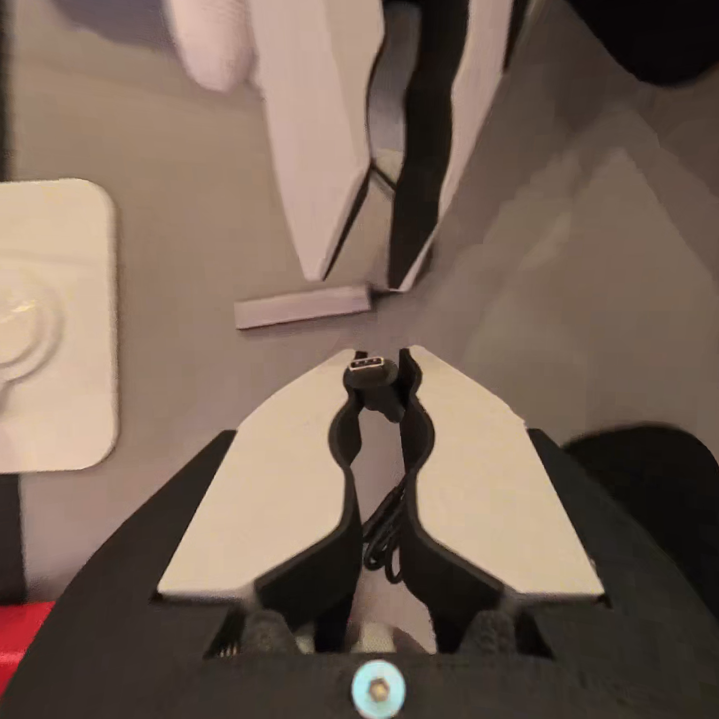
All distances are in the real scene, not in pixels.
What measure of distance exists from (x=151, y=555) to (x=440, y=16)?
13.6 centimetres

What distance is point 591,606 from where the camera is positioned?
5.7 centimetres

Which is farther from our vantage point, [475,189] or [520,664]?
[475,189]

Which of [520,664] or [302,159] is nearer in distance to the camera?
[520,664]

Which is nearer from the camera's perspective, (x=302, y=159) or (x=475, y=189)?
(x=302, y=159)

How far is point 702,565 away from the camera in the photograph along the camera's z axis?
0.924 ft

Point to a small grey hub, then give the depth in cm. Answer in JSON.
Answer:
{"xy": [301, 311], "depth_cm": 33.9}

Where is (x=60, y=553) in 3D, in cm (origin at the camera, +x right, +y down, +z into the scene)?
(-23.1, 15.3, 33.7)

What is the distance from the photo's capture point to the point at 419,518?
71 millimetres

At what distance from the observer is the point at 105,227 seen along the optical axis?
357 millimetres

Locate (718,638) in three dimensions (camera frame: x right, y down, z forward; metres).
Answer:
(0.048, 0.037, 0.052)

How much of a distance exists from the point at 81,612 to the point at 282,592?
0.090 ft

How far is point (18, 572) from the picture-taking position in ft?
1.111

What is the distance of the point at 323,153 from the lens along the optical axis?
9.2cm

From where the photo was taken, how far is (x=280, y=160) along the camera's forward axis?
0.095m

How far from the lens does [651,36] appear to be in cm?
32.5

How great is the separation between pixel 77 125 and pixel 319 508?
0.425 m

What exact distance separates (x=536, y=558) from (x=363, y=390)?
0.059 m

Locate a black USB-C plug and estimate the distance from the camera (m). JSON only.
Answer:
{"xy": [364, 370], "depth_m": 0.111}
